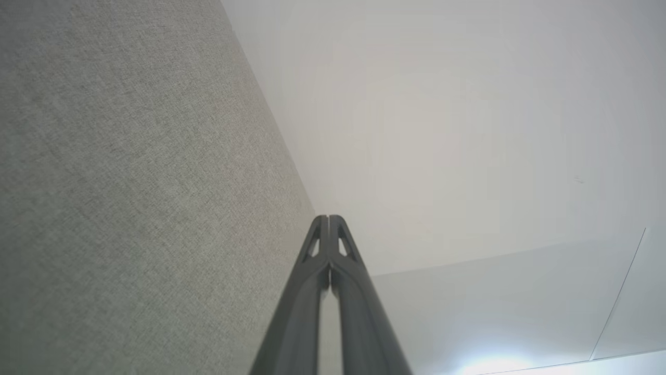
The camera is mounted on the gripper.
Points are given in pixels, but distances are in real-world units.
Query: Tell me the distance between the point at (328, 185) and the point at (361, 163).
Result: 11.7 cm
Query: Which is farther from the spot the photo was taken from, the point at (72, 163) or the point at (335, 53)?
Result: the point at (335, 53)
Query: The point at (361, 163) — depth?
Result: 63.1 cm
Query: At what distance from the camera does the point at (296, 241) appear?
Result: 33.8 cm
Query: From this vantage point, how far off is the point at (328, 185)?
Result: 69.1 cm
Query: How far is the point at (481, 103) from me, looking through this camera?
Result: 50.0 cm
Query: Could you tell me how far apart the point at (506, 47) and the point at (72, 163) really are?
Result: 57.9 cm
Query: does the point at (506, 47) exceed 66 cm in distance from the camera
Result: no
